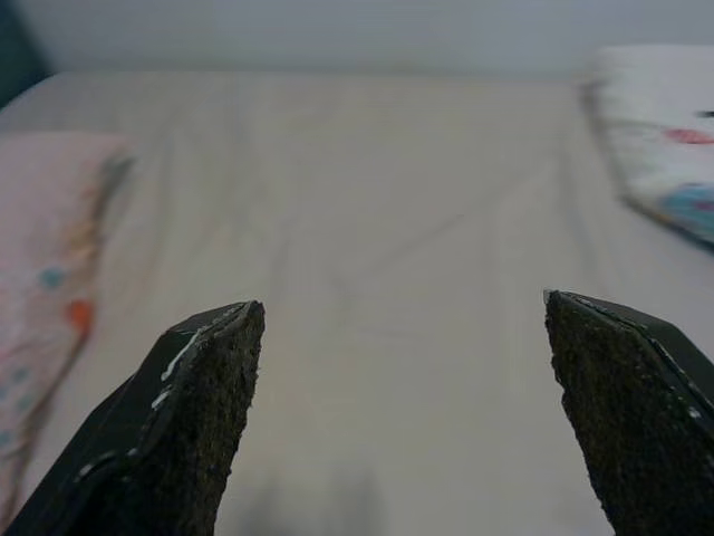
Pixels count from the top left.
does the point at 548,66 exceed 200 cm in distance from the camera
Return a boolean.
false
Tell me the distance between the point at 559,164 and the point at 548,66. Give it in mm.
298 mm
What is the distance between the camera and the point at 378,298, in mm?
519 mm
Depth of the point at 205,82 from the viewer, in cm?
88.8 cm
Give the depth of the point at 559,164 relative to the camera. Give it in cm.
65.3 cm
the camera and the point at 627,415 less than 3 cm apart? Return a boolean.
false
